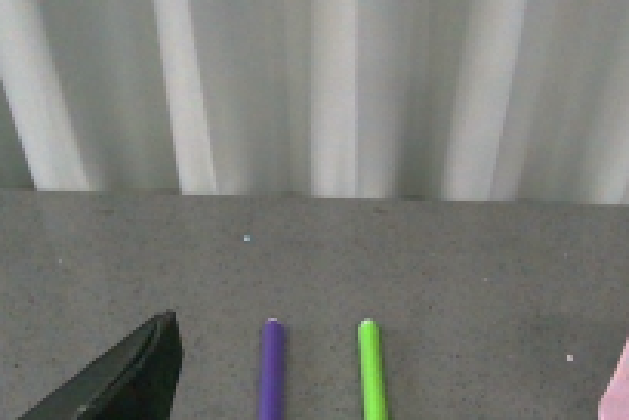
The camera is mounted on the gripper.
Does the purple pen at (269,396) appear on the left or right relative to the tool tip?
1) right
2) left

2) left

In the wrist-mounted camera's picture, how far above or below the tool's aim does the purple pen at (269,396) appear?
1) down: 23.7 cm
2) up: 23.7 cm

1) down: 23.7 cm

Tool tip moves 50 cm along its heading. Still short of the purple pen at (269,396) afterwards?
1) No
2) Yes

1) No

